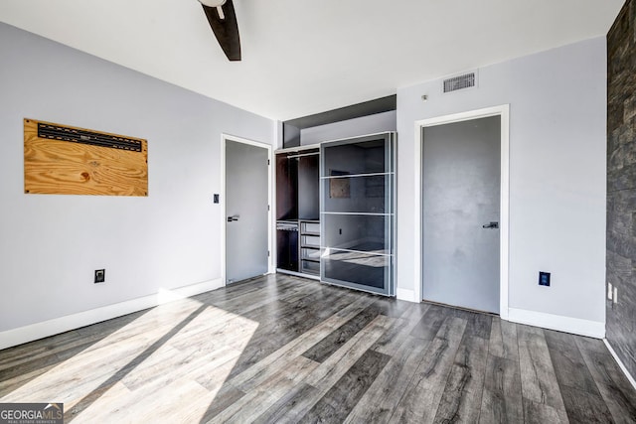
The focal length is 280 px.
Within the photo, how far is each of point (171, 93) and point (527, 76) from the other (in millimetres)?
3847

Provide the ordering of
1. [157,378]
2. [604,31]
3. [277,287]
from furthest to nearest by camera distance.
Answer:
[277,287] > [604,31] > [157,378]

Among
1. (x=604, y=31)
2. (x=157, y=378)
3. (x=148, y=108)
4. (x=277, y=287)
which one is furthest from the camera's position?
(x=277, y=287)

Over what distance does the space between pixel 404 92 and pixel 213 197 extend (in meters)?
2.85

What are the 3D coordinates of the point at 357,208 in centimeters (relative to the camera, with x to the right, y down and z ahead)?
(53, -5, 374)

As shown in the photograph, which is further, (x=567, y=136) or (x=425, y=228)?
(x=425, y=228)

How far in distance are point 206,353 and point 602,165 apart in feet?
12.0

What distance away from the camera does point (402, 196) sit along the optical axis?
3428 millimetres

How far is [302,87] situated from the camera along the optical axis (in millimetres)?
3482

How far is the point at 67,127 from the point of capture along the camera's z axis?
256 cm

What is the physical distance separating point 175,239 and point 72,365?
1593mm

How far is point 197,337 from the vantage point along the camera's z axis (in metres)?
2.47

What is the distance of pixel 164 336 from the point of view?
2.49 metres

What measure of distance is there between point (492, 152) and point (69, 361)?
4.16 m

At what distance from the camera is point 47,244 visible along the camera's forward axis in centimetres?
246

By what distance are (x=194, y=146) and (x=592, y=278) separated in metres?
4.40

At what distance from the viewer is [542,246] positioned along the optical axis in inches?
104

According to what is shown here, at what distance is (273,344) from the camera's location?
2.33m

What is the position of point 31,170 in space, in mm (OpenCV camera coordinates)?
(-2446, -356, 2377)

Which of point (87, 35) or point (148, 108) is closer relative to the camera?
point (87, 35)

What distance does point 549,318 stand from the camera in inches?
103

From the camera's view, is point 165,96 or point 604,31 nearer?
point 604,31

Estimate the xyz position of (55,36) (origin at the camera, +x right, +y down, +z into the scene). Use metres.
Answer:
(-2.27, -1.52, 2.41)
